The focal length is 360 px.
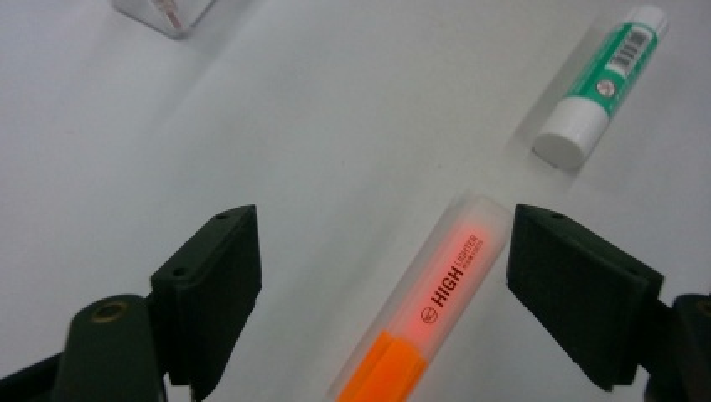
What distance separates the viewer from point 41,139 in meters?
0.202

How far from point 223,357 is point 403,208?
0.420 feet

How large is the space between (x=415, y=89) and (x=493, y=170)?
0.208 ft

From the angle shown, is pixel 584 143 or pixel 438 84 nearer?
pixel 584 143

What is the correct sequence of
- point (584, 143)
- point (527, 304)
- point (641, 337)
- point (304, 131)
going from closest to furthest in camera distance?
point (641, 337)
point (527, 304)
point (584, 143)
point (304, 131)

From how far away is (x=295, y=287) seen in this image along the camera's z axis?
7.03 inches

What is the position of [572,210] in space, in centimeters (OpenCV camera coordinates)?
(11.4, 0.5, 18.7)

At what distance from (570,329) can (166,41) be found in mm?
248

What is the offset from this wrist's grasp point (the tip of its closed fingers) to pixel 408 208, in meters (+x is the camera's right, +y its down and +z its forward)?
(0.018, -0.002, 0.076)

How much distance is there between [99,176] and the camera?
0.196 meters

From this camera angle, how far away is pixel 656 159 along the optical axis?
7.63 inches

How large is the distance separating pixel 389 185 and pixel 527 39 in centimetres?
12.5

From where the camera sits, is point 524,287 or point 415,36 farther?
point 415,36

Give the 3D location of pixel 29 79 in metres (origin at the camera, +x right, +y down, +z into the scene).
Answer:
(-0.192, -0.072, 0.213)

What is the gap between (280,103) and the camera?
207 millimetres

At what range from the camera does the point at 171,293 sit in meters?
0.064

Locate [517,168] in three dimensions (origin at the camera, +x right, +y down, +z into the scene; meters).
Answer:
(0.088, -0.017, 0.194)

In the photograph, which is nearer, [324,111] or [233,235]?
[233,235]

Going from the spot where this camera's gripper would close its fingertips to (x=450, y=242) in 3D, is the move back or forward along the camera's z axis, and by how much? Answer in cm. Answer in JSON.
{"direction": "forward", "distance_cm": 6.0}

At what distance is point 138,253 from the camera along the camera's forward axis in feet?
0.604

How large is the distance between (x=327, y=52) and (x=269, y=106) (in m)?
0.048

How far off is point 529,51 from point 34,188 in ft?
0.948

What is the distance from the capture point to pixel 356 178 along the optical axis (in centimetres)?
19.4

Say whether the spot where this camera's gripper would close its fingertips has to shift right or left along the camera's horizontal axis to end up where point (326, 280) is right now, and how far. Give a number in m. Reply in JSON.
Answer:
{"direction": "left", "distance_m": 0.024}

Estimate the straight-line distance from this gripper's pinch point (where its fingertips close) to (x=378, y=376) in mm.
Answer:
81

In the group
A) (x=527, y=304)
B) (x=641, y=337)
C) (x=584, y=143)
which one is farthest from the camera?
(x=584, y=143)

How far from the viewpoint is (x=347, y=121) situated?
7.98 inches
